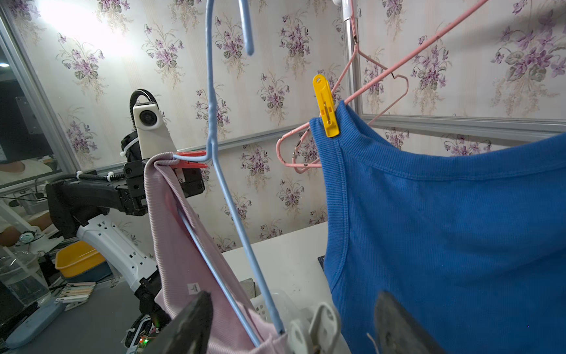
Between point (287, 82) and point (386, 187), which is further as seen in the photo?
point (287, 82)

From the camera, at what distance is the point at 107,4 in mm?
668

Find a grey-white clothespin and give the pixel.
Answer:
[309, 336]

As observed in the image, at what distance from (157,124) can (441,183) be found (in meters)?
0.37

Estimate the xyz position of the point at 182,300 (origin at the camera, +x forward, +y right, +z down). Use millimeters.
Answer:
(191, -86, 98)

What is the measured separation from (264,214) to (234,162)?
9.72 inches

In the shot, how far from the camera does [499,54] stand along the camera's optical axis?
0.42 metres

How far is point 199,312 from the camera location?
8.5 cm

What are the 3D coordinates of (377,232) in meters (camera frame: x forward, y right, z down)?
(0.234, 0.102, 0.056)

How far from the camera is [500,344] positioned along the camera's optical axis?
0.726 feet

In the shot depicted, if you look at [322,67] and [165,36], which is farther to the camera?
[322,67]

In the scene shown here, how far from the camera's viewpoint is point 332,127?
0.708 feet

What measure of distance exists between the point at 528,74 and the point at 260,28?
72.0cm

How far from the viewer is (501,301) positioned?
0.704 ft

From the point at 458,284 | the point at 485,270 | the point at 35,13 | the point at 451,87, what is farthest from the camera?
the point at 35,13

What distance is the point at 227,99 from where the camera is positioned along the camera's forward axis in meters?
0.81

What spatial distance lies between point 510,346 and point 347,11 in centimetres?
46.1

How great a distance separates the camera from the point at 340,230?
243 millimetres
